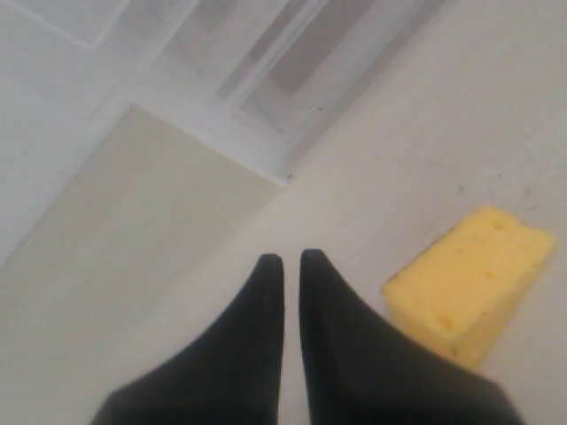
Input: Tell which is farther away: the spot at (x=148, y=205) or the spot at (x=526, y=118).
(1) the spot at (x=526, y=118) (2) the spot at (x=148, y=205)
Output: 2
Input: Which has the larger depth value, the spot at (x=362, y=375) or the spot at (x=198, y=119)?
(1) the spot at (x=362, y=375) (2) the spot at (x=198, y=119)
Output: 2
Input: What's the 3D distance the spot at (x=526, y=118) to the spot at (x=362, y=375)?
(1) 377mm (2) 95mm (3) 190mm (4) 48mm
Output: 3
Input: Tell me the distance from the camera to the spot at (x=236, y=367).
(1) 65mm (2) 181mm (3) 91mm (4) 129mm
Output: 1
